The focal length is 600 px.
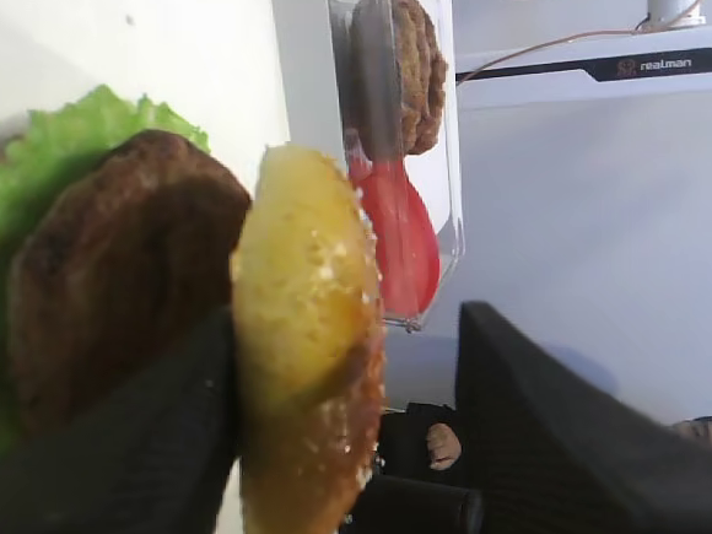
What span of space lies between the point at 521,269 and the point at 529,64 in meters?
0.844

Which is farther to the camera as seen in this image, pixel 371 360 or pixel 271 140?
pixel 271 140

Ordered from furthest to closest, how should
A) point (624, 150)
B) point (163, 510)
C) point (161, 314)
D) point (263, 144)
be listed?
1. point (624, 150)
2. point (263, 144)
3. point (161, 314)
4. point (163, 510)

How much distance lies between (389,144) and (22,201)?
198 mm

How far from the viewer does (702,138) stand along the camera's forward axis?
1450 mm

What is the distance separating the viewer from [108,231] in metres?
0.123

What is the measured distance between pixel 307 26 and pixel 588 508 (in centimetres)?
24.6

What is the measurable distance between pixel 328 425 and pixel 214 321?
2.7cm

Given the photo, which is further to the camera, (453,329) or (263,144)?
(453,329)

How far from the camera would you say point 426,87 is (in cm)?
30.6

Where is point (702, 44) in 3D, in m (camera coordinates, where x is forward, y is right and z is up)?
(0.914, 0.529, 0.339)

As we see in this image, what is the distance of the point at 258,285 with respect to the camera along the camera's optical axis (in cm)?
10.1

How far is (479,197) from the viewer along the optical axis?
170.2cm

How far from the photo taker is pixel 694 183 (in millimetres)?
1500

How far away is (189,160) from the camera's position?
0.482 feet

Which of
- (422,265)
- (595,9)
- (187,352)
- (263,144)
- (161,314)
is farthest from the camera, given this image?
(595,9)

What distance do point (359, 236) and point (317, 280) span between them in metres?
0.016

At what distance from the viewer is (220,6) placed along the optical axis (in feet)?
0.749

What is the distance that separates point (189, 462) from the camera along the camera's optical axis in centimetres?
8.5

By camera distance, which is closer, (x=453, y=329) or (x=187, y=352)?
(x=187, y=352)

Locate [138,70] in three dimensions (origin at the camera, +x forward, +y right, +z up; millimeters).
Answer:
(187, -69, 62)

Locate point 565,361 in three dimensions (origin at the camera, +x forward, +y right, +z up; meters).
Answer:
(1.819, 0.619, -0.278)
